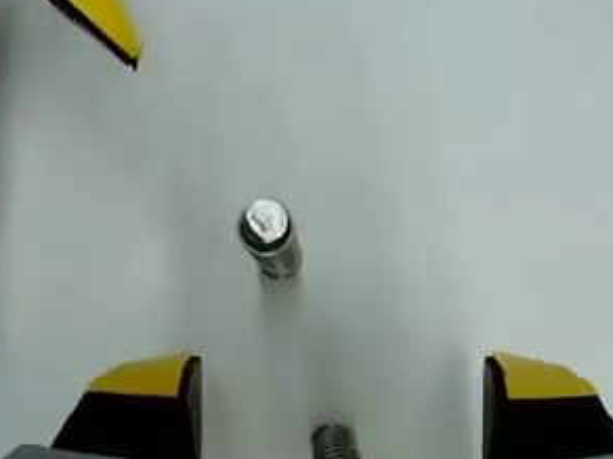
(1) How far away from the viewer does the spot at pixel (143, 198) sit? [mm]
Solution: The spot at pixel (143, 198) sits about 176 millimetres away.
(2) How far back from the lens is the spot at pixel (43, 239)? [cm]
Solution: Roughly 17.1 centimetres.
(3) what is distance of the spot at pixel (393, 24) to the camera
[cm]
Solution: That's 19.7 centimetres.
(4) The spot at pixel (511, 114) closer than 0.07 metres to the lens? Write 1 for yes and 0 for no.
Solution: 0
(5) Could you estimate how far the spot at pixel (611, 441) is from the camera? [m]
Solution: The camera is 0.064 metres from the spot at pixel (611, 441).
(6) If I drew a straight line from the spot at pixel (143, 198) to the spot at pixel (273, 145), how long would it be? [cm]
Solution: Somewhere around 5.9 centimetres.
